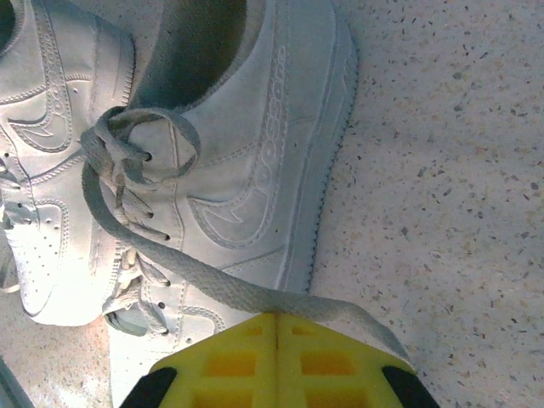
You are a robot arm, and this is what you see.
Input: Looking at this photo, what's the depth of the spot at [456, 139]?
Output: ~16.6 centimeters
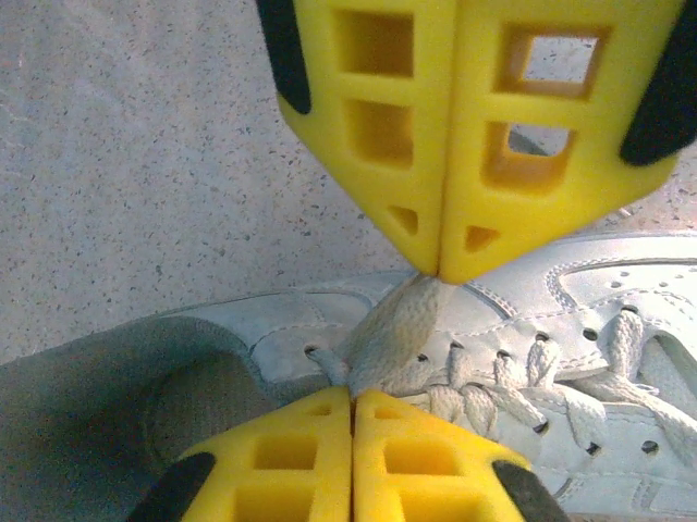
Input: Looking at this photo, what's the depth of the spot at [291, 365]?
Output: ~9.9 centimeters
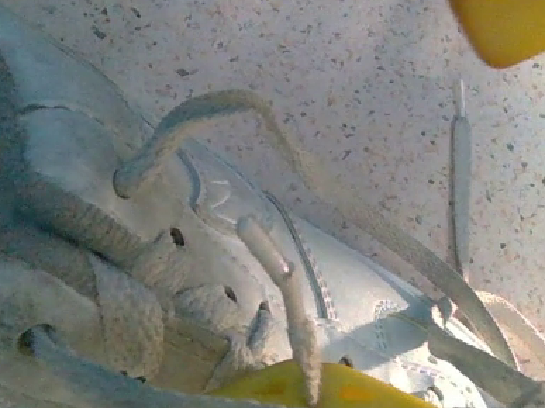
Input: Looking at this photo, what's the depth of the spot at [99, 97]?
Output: ~9.3 centimeters
